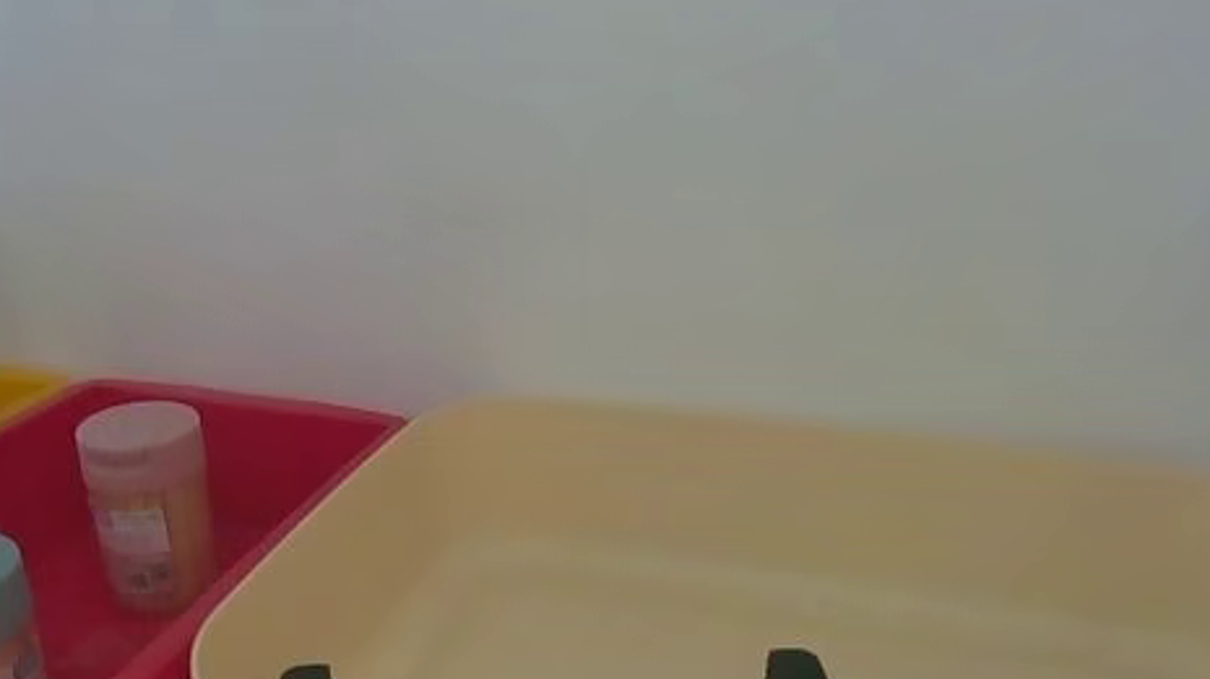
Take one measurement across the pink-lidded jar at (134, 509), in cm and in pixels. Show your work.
True span ≈ 4.5 cm
Opposite edges: (94, 516), (207, 497)
Apparent span = √((207 - 94)² + (516 - 497)²) = 115 px
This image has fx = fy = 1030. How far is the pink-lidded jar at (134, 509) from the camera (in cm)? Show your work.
Depth = focal length · true span / apparent span = 1030 · 4.5 / 115 = 40.3 cm
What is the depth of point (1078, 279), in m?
0.39
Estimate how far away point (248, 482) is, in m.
0.49
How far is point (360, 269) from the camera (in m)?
0.47
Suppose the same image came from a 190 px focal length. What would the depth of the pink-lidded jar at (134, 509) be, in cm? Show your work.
Depth = focal length · true span / apparent span = 190 · 4.5 / 115 = 7.4 cm
